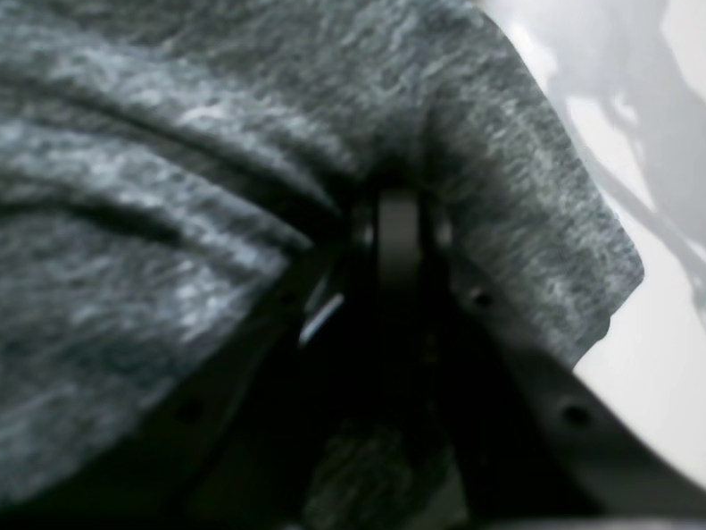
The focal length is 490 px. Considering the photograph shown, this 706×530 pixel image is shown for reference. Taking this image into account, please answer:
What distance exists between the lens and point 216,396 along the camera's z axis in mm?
66

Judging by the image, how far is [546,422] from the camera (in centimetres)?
5.9

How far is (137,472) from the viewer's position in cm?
5.6

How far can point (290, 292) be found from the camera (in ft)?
0.292

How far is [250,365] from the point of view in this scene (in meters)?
0.072

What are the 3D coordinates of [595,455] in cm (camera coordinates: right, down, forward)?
(2.8, 2.2, 5.4)

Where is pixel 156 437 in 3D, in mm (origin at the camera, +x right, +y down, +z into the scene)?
(-23, 21, 61)

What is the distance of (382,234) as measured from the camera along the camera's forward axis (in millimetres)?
98

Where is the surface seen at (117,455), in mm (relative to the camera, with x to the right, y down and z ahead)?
(-27, 22, 58)

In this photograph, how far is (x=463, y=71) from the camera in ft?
0.368

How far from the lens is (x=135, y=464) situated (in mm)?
57

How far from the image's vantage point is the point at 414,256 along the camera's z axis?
0.098 meters
